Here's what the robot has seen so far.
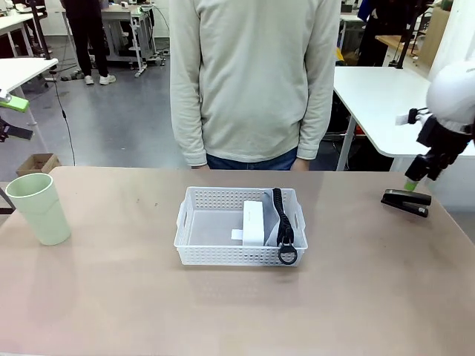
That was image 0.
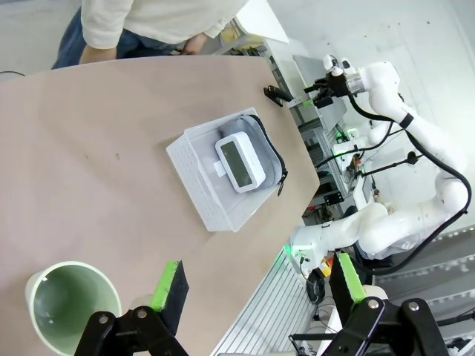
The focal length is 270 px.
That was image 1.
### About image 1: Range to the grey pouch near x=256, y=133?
About 0.636 m

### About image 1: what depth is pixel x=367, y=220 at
About 0.909 m

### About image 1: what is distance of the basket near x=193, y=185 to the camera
About 0.513 m

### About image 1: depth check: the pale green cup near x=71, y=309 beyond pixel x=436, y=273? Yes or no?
No

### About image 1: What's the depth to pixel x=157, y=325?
About 0.087 m

